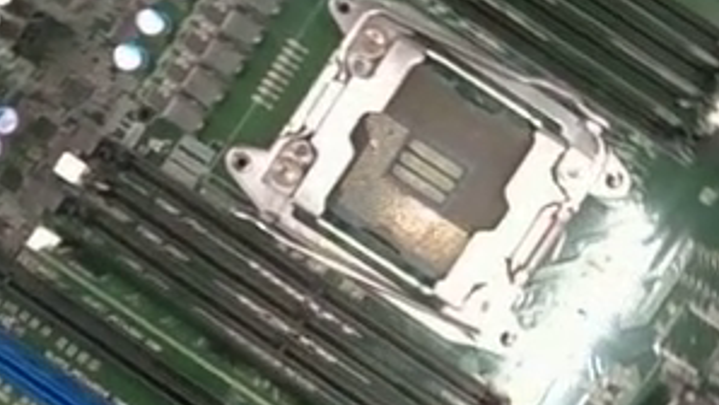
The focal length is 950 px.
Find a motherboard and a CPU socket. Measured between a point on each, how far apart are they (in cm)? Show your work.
Motherboard: pixel (319, 148), depth ~ 27.6 cm
CPU socket: pixel (433, 167), depth ~ 27.9 cm
Gap across the image ~ 3.4 cm
Depth gap = 27.9 - 27.6 = 0.3 cm
Straight-line distance = sqrt(gap across the image**2 + depth gap**2) = sqrt(3.4**2 + 0.3**2) = 3.4 cm
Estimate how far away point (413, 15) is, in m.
0.278
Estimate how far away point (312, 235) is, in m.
0.282
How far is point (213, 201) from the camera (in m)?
0.283
